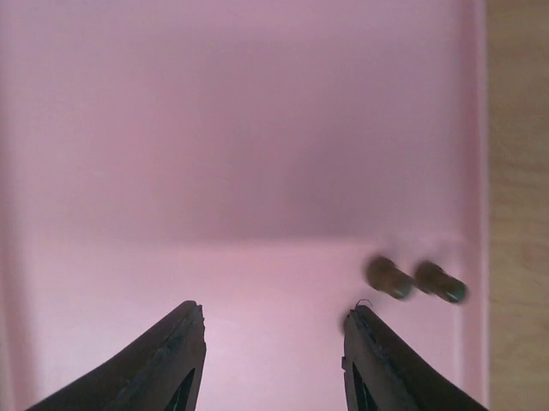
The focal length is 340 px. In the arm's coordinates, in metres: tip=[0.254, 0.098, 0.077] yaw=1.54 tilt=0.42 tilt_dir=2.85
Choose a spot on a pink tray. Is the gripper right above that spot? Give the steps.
Pink tray: pixel (214, 154)
Going straight down, the gripper lands at: (264, 268)
Error right in the picture ~ -0.023 m
Error up in the picture ~ 0.054 m
Picture right, in the arm's axes = (cos(yaw), sin(yaw)) = (cos(1.54), sin(1.54)) = (0.031, 1.000)
Picture up, in the arm's axes = (-sin(yaw), cos(yaw)) = (-1.000, 0.031)
Move = error right * picture right + error up * picture up = -0.023 * (0.031, 1.000) + 0.054 * (-1.000, 0.031) = (-0.055, -0.021) m
New position = tip + move = (0.254, 0.098) + (-0.055, -0.021) = (0.199, 0.077) m
Length of the move = sqrt((-0.055)**2 + (-0.021)**2) = 0.059 m
Lined up (within 0.02 m)? 0.059 >= 0.02, so no
